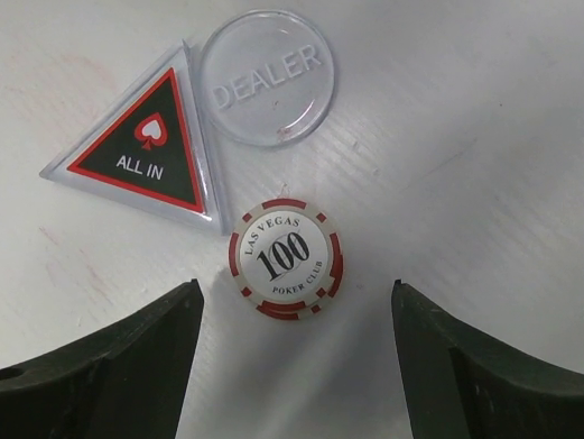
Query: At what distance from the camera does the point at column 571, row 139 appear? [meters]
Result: 0.152 meters.
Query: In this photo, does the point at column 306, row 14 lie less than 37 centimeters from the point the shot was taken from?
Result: Yes.
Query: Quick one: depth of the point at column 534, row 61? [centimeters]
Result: 15.4 centimeters.
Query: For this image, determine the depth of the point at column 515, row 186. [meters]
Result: 0.153 meters.
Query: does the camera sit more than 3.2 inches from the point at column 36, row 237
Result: Yes.
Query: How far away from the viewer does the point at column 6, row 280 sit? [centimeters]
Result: 17.4 centimeters.
